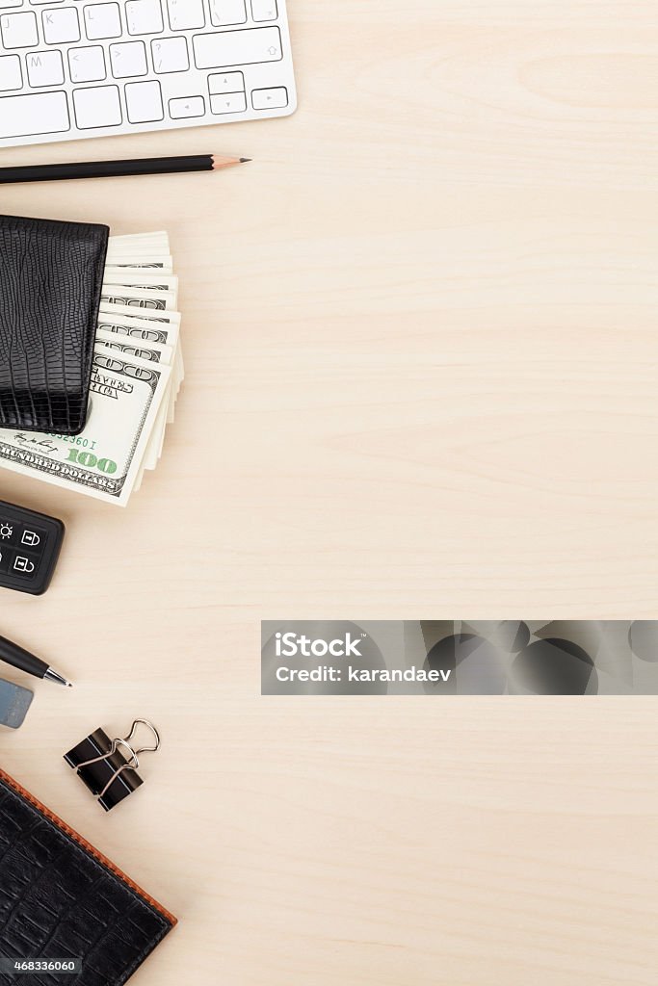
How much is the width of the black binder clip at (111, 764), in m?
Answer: 0.034 metres
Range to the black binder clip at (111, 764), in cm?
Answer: 56.9 centimetres
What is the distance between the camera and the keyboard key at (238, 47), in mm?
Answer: 563 millimetres
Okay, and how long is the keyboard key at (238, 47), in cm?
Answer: 4.1 centimetres
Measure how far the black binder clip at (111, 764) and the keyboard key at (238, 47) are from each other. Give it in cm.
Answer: 34.5 centimetres
